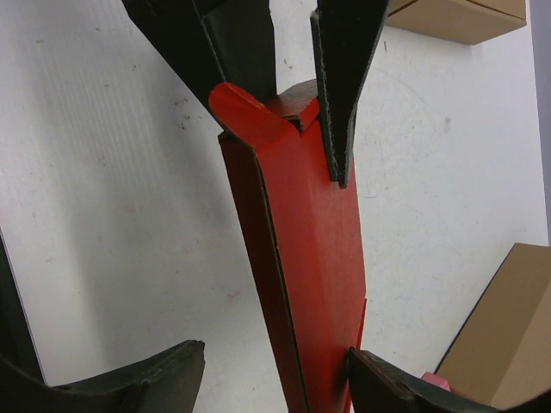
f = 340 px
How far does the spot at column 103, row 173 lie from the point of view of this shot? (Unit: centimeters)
20.6 cm

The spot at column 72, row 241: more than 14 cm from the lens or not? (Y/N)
Y

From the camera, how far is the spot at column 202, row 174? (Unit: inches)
9.4 in

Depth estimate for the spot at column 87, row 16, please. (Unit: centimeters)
20.1 cm

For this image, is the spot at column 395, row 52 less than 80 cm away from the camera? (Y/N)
Y

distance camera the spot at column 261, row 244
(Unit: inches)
3.3 in

